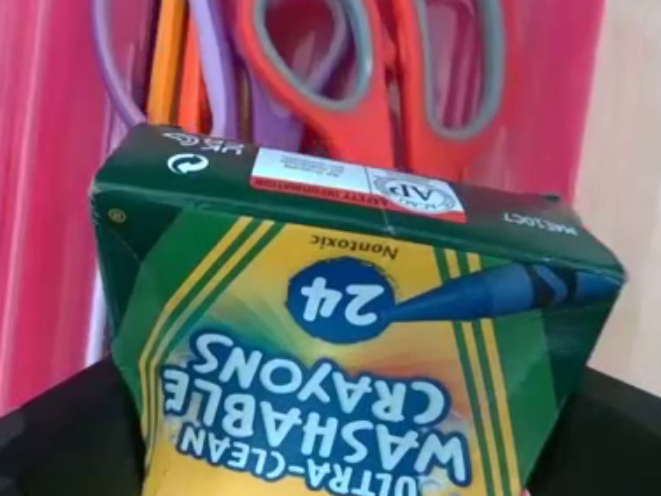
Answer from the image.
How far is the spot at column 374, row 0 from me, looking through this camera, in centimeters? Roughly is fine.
16cm.
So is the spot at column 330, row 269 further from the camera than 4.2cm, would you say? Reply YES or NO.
YES.
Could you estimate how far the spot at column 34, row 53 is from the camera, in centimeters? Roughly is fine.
15cm.
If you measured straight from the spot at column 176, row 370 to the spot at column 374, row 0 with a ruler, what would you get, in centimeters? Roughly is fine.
12cm.
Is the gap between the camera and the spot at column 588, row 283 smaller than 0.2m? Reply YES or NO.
YES.
